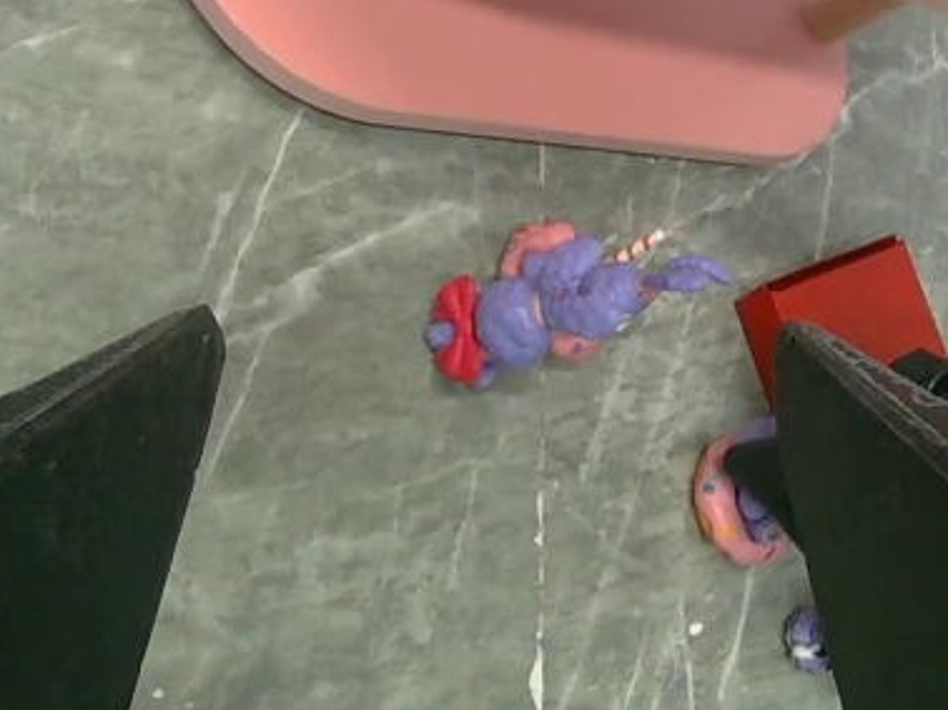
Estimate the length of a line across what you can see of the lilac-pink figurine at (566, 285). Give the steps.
Physical span ≈ 11.3 cm
Endpoints: (435, 356), (663, 234)
Span in the image = sqrt((663 - 435)^2 + (356 - 234)^2) = 259 px
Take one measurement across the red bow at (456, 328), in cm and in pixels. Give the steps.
Physical span ≈ 4.1 cm
Endpoints: (453, 280), (461, 382)
Span in the image = sqrt((461 - 453)^2 + (382 - 280)^2) = 102 px
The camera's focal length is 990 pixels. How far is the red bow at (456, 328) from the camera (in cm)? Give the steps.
Distance = focal length * physical span / span in the image = 990 * 4.1 / 102 = 39.8 cm
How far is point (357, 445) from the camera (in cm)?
37.9
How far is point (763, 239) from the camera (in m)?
0.544
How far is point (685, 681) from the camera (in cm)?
43.1
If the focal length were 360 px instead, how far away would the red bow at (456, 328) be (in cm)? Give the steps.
Distance = focal length * physical span / span in the image = 360 * 4.1 / 102 = 14.5 cm
